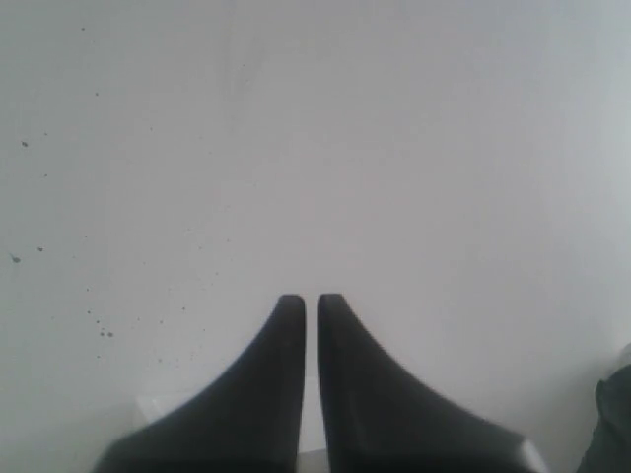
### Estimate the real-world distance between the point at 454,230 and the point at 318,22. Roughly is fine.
roughly 389mm

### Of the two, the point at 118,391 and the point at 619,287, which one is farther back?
the point at 619,287

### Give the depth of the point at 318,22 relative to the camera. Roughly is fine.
roughly 671mm

